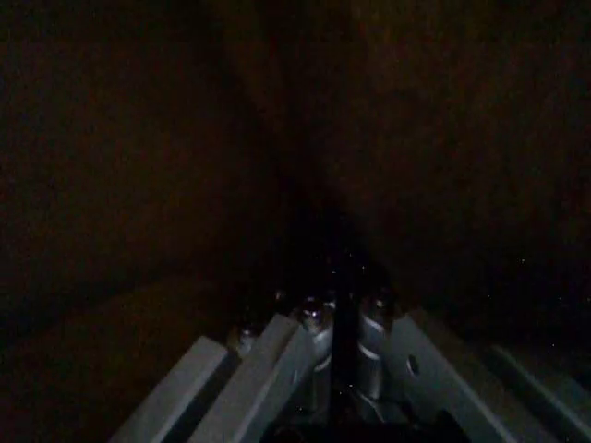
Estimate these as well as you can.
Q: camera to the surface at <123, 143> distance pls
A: Estimated at 102 mm.
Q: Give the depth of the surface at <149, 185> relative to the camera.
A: Approximately 108 mm.
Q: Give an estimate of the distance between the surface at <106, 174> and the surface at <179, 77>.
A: It comes to 35 mm.
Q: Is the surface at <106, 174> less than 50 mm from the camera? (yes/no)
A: no
